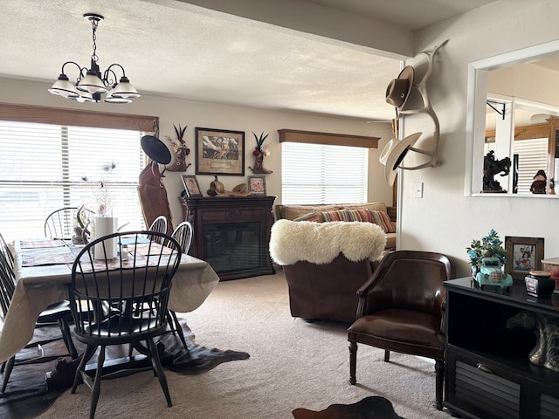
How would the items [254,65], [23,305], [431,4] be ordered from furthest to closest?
[254,65] → [431,4] → [23,305]

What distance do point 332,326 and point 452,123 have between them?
6.27 ft

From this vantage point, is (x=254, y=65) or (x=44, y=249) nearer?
(x=44, y=249)

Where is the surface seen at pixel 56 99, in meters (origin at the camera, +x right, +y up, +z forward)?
(-2.46, 1.22, 4.57)

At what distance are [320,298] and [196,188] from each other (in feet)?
8.36

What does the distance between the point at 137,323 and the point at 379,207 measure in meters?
5.07

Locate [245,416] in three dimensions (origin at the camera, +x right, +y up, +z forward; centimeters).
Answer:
(-18, -109, 217)

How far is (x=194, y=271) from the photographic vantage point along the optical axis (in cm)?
269

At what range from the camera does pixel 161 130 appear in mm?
5215

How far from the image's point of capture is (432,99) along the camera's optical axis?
2.88 m

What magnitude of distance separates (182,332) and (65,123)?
2.94 metres

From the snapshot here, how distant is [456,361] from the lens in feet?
7.09

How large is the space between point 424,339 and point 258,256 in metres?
3.67

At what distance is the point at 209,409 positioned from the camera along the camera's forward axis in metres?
2.23

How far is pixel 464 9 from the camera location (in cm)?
262

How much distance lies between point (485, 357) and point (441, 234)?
39.2 inches

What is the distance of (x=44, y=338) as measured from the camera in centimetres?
330

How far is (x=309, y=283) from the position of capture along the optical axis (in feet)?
11.5

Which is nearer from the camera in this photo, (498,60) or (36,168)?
(498,60)

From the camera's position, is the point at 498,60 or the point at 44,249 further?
the point at 44,249

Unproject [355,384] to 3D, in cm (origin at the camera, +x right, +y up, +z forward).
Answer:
(46, -106, 252)

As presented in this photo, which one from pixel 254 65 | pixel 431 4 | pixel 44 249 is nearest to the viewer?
pixel 431 4

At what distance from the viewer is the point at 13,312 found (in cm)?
212
